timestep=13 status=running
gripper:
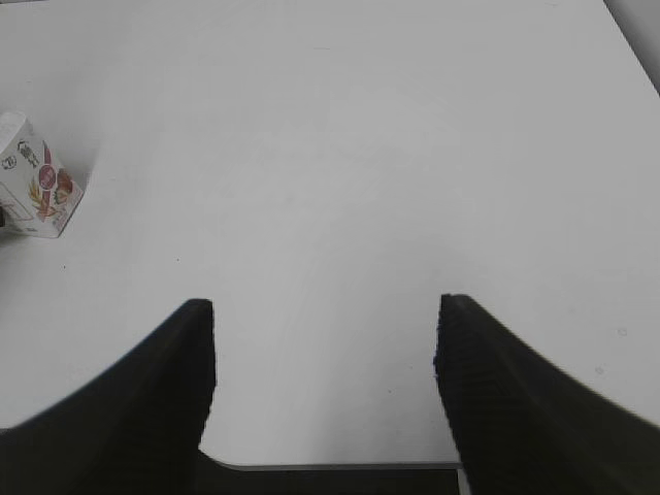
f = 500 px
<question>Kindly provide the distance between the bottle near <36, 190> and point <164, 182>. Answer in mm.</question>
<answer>~99 millimeters</answer>
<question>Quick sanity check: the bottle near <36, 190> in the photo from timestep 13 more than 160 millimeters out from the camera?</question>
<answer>yes</answer>
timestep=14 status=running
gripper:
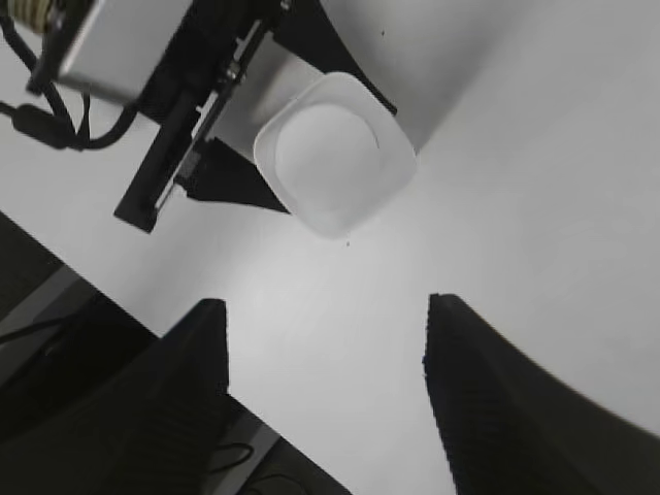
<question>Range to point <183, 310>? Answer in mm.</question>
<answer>~322 millimeters</answer>
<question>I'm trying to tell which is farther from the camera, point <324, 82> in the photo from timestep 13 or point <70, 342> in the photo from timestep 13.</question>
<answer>point <324, 82> in the photo from timestep 13</answer>
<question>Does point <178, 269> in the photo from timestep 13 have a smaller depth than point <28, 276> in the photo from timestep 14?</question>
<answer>yes</answer>
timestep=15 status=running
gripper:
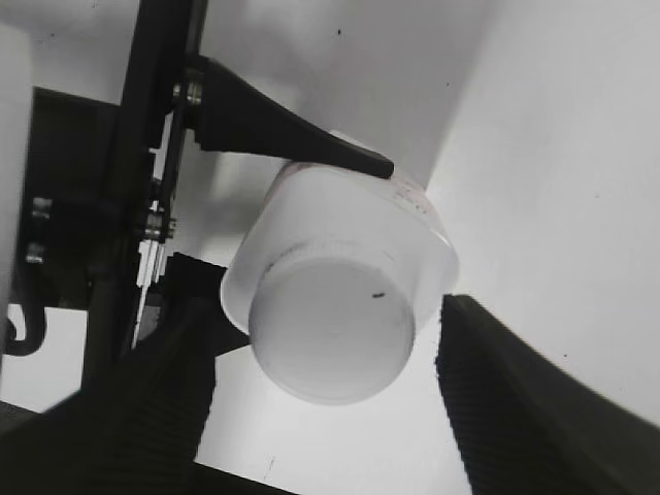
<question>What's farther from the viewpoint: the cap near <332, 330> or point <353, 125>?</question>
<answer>point <353, 125></answer>
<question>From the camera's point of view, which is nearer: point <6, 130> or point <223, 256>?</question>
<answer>point <6, 130></answer>
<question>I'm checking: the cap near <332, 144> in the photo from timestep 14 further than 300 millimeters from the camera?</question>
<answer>no</answer>
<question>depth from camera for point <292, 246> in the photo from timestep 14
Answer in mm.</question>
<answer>~306 millimeters</answer>
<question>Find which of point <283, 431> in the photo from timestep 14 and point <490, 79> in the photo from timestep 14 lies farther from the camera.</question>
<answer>point <283, 431> in the photo from timestep 14</answer>
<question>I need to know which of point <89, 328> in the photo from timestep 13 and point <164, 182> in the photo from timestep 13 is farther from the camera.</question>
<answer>point <164, 182> in the photo from timestep 13</answer>
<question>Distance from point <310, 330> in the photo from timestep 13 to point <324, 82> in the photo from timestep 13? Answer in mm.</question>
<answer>~273 millimeters</answer>
